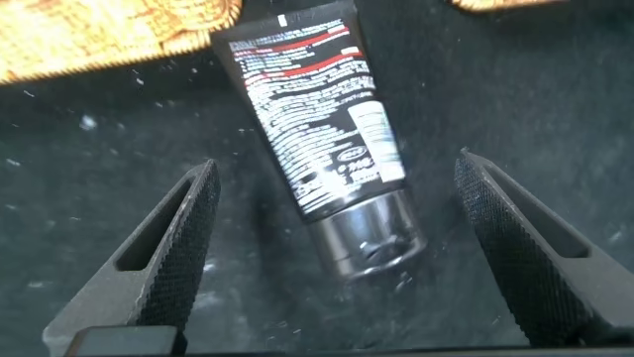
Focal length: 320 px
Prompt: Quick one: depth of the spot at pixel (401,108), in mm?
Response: The depth is 174 mm.

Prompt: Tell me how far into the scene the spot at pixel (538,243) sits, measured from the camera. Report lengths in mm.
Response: The depth is 76 mm.

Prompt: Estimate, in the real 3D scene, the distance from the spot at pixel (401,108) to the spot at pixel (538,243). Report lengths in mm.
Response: It's about 112 mm.

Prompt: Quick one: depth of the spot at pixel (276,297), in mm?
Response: 162 mm, roughly.

